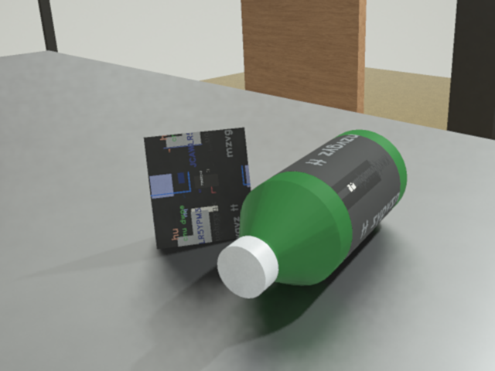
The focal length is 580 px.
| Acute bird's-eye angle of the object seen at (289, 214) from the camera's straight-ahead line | 33° |
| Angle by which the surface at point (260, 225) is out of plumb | 57° |
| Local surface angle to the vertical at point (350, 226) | 9° |
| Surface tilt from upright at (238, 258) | 0° |
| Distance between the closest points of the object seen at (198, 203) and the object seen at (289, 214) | 1 inch |
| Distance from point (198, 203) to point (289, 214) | 4 inches |
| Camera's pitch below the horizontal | 21° |
